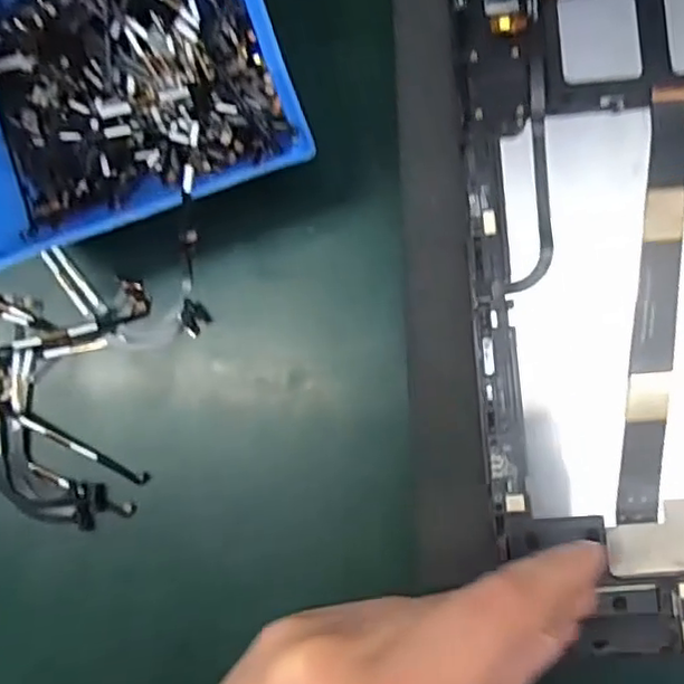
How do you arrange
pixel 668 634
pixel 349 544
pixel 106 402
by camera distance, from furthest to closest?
pixel 106 402
pixel 349 544
pixel 668 634

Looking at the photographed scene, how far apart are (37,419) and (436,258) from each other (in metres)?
0.161

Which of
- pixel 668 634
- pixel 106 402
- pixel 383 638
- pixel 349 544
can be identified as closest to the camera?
pixel 383 638

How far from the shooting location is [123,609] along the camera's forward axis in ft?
0.886

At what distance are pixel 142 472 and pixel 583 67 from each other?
0.218 meters

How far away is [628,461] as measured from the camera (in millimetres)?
222

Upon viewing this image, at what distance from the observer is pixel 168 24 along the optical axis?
0.886 ft

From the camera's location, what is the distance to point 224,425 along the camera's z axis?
0.890 ft

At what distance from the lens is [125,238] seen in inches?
11.17

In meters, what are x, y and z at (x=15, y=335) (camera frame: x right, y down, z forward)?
(-0.120, -0.002, 0.284)

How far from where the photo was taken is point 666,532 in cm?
21.6

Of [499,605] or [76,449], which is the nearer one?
[499,605]

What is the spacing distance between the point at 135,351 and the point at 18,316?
0.046m

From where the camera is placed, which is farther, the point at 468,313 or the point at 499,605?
the point at 468,313

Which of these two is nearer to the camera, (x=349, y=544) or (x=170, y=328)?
(x=349, y=544)

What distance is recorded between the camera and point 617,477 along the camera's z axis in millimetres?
222

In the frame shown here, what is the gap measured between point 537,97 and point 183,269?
0.146m

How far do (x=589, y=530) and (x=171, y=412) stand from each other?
157mm

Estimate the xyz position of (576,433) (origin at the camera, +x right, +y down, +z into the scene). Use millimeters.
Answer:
(79, 30, 226)

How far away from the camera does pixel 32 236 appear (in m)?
0.268

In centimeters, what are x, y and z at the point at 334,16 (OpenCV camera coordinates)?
(-0.1, -12.4, 27.2)

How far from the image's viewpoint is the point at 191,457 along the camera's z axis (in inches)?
10.72

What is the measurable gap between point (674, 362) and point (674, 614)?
8.1cm
